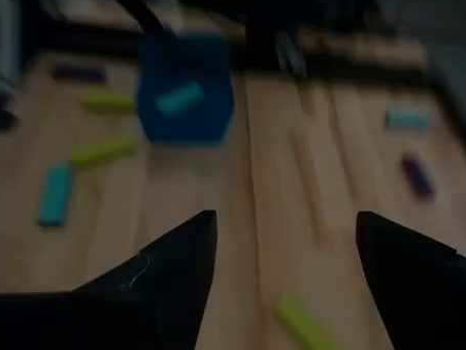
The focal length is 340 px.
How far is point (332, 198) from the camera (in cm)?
45.6
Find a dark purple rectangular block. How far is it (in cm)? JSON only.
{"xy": [414, 173], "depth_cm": 50.0}
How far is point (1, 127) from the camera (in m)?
0.421
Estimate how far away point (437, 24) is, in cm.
283.8
